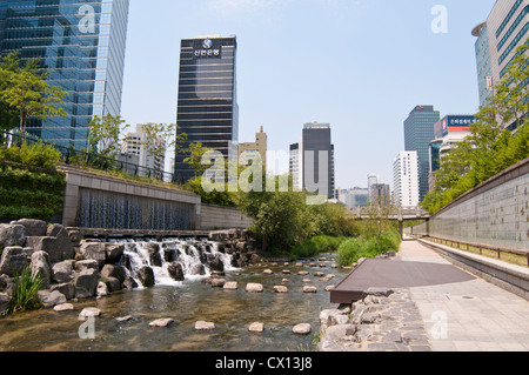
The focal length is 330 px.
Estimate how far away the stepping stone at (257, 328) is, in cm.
802.0
